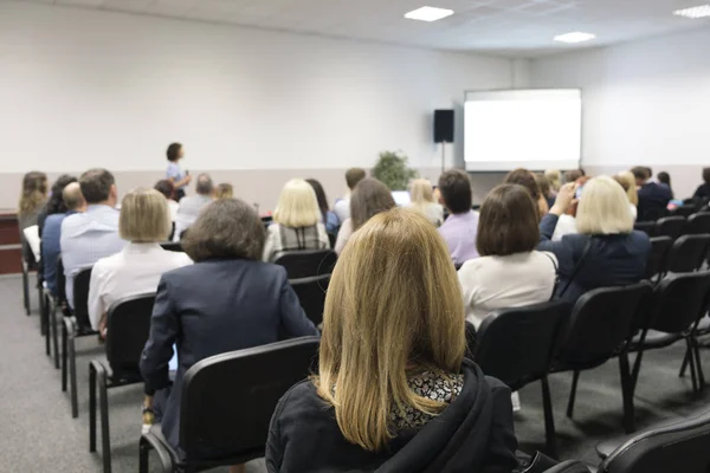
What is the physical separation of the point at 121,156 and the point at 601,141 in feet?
29.2

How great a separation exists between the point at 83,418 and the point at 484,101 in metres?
10.0

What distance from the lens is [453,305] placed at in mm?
1031

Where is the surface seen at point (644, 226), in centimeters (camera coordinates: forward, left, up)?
(508, -249, 9)

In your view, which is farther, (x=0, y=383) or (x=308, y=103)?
(x=308, y=103)

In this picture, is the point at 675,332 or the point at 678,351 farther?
the point at 678,351

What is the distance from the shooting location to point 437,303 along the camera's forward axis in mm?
1015

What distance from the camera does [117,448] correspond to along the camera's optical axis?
2883 mm

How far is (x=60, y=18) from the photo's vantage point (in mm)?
7910

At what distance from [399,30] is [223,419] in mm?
8983

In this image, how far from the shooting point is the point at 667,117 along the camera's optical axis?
10.6 metres

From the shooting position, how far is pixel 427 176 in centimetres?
1187

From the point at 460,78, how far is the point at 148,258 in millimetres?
10418

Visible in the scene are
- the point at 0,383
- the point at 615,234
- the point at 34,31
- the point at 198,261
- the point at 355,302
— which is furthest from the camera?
the point at 34,31

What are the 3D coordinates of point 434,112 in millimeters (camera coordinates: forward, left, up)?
(11617, -1574, 2437)

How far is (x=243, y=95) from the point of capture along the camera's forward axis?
946 cm

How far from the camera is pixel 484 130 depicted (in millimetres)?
11742

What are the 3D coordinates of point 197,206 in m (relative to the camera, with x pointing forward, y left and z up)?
(5.88, 1.58, 0.30)

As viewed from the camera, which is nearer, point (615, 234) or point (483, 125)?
point (615, 234)

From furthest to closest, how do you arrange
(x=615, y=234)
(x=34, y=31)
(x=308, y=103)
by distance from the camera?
1. (x=308, y=103)
2. (x=34, y=31)
3. (x=615, y=234)

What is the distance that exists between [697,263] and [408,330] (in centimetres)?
436

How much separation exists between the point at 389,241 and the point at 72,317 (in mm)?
2939

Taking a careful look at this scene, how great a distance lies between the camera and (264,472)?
8.59ft
